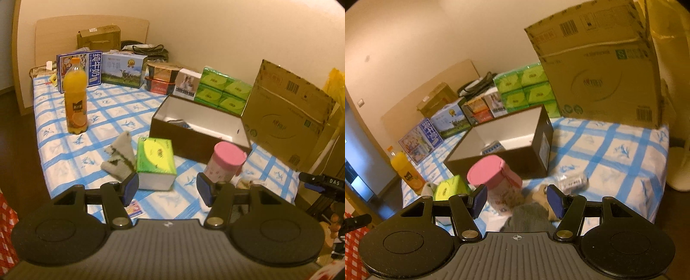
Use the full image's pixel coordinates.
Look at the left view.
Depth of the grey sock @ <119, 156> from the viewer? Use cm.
41.2 cm.
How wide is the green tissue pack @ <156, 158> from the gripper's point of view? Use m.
0.098 m.
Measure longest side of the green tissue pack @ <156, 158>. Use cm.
15.0 cm.
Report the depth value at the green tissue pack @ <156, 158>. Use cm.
40.7 cm.
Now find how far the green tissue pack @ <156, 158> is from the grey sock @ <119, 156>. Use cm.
9.9 cm.
